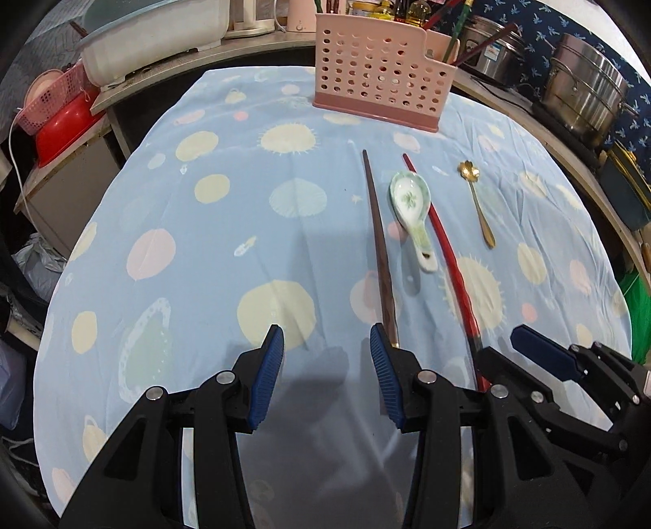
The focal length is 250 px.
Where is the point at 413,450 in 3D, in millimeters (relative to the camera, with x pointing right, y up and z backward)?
(49, -105, -105)

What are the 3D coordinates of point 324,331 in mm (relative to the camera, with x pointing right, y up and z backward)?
(-1, -39, -143)

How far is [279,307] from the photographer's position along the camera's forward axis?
5.84 inches

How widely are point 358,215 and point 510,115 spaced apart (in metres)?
0.55

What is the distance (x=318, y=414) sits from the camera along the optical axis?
116mm

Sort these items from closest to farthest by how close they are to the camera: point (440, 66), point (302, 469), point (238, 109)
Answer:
point (302, 469)
point (440, 66)
point (238, 109)

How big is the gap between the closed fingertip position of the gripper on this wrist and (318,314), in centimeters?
1.9

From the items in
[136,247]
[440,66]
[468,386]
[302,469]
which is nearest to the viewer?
[302,469]

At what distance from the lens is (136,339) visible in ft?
0.40

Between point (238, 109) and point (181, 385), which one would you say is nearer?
point (181, 385)

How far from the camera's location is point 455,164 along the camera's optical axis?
252 millimetres

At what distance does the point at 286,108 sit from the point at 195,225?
8.59 inches

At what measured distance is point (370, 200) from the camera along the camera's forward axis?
0.20 meters

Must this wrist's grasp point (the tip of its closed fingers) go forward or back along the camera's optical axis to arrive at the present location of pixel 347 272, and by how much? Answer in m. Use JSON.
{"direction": "forward", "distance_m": 0.036}

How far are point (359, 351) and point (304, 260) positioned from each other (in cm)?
7.0

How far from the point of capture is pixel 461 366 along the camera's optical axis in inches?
5.24

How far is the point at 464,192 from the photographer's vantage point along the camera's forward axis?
22.7 cm

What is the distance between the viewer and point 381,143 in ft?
0.84

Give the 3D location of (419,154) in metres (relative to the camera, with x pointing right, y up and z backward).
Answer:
(0.107, 0.125, -0.252)

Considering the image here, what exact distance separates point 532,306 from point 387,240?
146 mm

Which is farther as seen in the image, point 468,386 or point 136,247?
point 136,247

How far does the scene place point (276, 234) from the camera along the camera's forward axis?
0.18 meters

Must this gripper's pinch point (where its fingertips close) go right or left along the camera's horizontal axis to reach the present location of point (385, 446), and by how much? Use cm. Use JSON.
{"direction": "right", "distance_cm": 3.3}

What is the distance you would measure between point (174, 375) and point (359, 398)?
0.11m

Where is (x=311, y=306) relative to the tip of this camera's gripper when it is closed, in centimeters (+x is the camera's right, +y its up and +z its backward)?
(-0.8, 0.9, -2.0)

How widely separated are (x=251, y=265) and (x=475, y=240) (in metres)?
0.18
